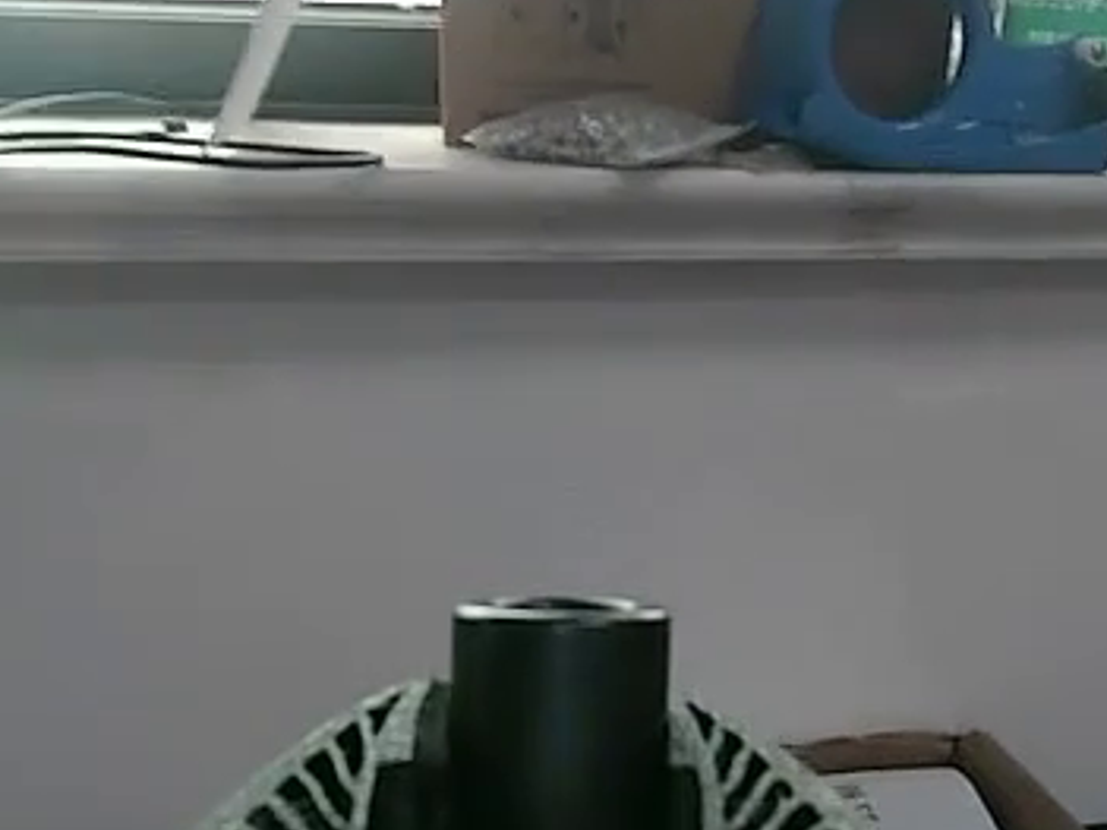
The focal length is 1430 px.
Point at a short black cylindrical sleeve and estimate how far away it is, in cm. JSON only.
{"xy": [556, 828], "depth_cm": 12.6}
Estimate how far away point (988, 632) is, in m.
0.55
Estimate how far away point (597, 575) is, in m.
0.52
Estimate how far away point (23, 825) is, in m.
0.51
